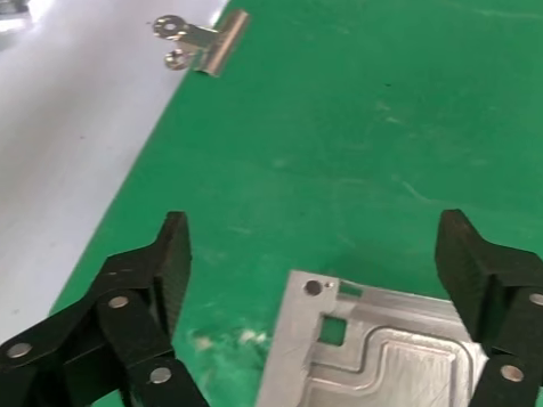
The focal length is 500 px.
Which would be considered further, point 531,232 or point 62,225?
point 62,225

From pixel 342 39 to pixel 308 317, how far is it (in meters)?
0.23

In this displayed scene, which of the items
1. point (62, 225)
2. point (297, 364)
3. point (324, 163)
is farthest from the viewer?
point (62, 225)

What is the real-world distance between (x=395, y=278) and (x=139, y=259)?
0.17 m

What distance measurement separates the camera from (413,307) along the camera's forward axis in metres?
0.26

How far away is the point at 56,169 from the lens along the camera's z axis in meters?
0.50

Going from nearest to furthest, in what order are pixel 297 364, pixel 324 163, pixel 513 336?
pixel 513 336, pixel 297 364, pixel 324 163

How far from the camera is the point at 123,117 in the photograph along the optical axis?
0.53 meters

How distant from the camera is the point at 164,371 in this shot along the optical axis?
9.3 cm

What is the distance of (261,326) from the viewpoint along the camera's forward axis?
0.862 feet

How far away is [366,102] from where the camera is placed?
1.135ft

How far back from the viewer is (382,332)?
25.1cm

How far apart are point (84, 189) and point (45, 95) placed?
6.10 inches

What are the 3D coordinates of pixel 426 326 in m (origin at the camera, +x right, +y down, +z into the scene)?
(0.078, 0.062, 0.250)

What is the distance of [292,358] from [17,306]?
28.5 cm

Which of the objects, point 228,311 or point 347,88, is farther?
point 347,88

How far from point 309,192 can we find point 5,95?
17.11 inches

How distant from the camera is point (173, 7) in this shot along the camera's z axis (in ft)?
2.10

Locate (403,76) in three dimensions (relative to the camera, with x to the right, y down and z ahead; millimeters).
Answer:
(95, -92, 357)

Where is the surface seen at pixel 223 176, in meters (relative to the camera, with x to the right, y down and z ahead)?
(-0.031, -0.018, 0.320)

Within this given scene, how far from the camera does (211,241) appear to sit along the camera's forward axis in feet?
0.96

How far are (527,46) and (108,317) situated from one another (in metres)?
0.37
